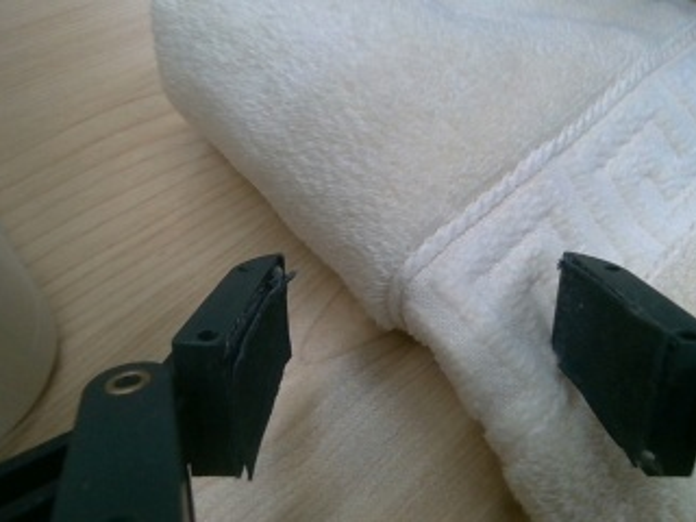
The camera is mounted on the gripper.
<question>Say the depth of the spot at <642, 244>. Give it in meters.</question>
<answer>The camera is separated from the spot at <642, 244> by 0.110m.</answer>
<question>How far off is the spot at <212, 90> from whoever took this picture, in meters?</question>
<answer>Seen from the camera, the spot at <212, 90> lies at a depth of 0.136m.</answer>
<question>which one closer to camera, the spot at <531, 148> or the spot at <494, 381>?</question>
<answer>Comparing the spot at <531, 148> and the spot at <494, 381>, the smaller distance from the camera belongs to the spot at <494, 381>.</answer>
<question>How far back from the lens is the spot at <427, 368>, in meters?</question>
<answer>Relative to the camera, the spot at <427, 368> sits at a depth of 0.134m.</answer>
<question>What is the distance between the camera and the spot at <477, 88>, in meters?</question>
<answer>Seen from the camera, the spot at <477, 88> lies at a depth of 0.119m.</answer>
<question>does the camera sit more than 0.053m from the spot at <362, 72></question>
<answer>yes</answer>
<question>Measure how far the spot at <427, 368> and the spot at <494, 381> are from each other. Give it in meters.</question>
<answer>The Euclidean distance from the spot at <427, 368> to the spot at <494, 381> measures 0.046m.</answer>
